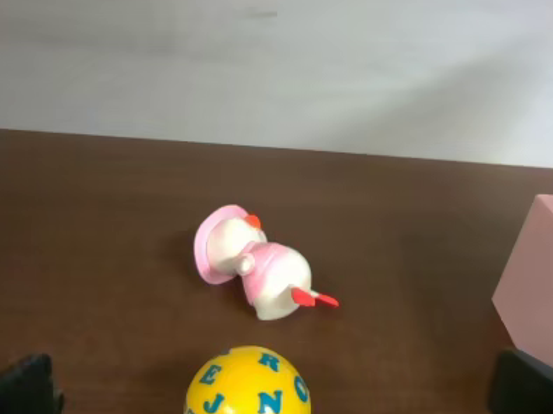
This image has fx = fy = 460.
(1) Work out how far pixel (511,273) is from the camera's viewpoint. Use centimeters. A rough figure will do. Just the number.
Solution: 35
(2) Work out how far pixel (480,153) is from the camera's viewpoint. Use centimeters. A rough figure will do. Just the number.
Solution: 63
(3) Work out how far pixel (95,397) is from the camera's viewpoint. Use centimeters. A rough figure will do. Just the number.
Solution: 28
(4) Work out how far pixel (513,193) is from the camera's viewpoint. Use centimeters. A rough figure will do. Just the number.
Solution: 56
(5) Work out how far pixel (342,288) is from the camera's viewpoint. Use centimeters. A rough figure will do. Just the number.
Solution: 38
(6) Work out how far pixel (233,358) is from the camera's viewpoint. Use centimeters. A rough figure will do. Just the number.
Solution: 24
